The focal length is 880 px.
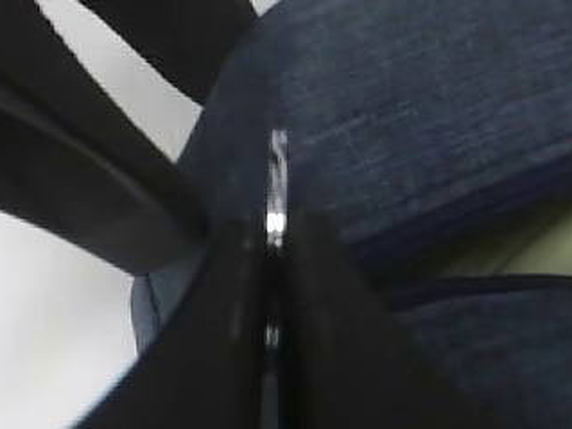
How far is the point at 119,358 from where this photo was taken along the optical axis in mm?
309

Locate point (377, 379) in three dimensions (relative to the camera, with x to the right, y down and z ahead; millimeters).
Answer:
(8, 15, 82)

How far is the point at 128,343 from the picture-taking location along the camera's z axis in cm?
31.2

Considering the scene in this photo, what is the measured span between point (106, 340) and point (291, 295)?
223mm

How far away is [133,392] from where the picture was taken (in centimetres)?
8.1

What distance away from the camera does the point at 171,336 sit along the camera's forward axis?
0.294 ft

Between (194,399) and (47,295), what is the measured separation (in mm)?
252

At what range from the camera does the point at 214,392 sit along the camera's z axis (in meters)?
0.080

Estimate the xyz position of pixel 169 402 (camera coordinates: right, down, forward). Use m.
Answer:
(-0.010, 0.016, 0.079)

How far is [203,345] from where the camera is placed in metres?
0.088

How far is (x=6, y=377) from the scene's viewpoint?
11.90 inches

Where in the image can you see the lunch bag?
[567,38]

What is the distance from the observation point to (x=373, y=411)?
0.255 feet
